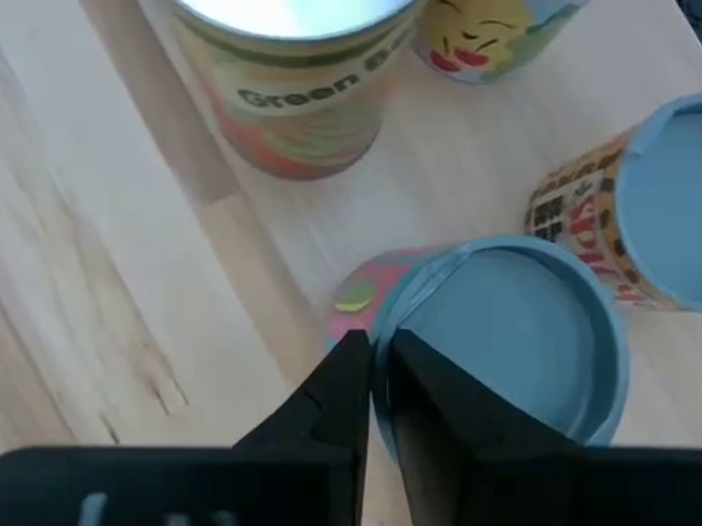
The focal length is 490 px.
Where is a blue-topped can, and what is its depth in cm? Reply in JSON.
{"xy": [671, 206], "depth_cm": 14.1}
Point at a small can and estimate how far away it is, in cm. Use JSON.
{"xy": [289, 58], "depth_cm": 9.5}
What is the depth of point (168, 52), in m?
0.236
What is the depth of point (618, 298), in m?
0.159
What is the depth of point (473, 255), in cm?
12.2
